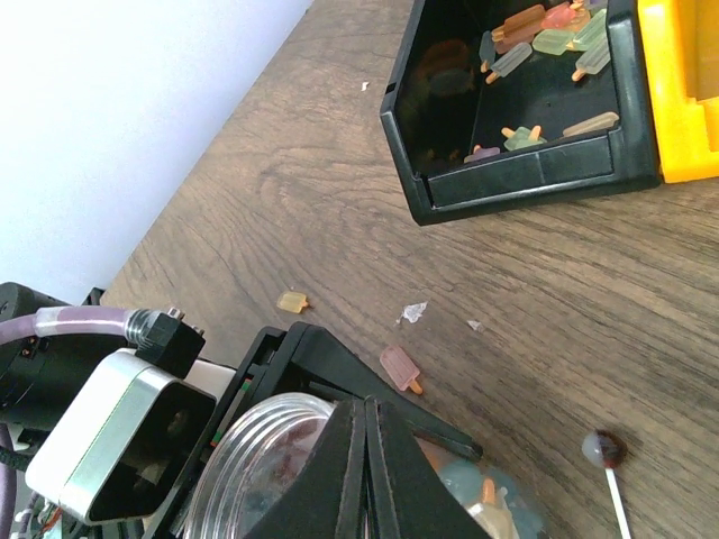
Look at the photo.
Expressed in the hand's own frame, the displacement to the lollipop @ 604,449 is 9.0 centimeters right, 5.7 centimeters down and 4.7 centimeters forward.
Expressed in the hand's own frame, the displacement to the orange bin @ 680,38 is 11.4 centimeters right, 8.1 centimeters up and 10.8 centimeters forward.
